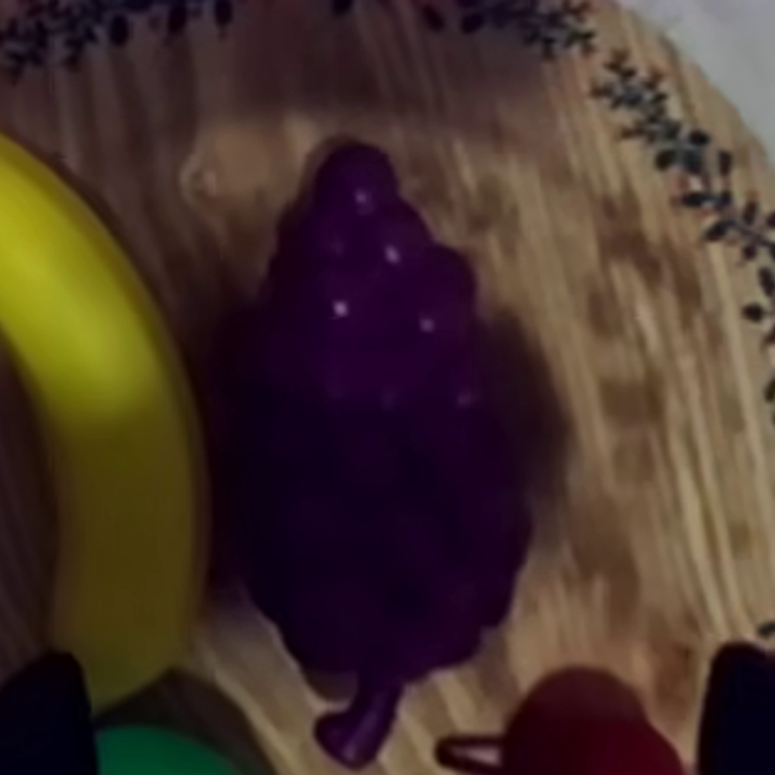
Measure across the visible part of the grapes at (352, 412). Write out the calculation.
Physical size ≈ 10.1 cm
Edge pixels: (292, 208), (428, 671)
Size in the image = √((428 − 292)² + (671 − 208)²) = 483 px
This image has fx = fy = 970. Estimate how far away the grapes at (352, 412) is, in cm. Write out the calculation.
Distance = focal length × physical size ÷ size in the image = 970 × 10.1 ÷ 483 = 20.3 cm
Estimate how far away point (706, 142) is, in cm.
24.2
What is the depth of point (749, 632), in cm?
26.7
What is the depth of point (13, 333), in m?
0.168
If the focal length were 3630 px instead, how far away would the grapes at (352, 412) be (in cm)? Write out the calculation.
Distance = focal length × physical size ÷ size in the image = 3630 × 10.1 ÷ 483 = 75.9 cm
